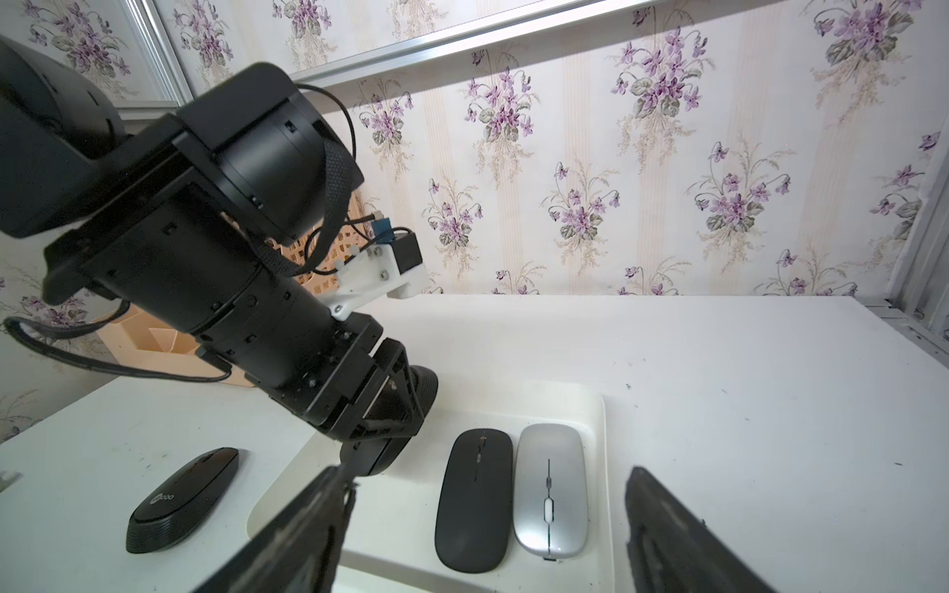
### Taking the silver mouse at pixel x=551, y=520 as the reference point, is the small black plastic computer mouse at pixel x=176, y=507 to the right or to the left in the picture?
left

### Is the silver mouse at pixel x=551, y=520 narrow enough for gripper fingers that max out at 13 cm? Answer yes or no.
yes

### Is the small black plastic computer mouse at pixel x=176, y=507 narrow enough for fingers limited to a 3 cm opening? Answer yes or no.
no

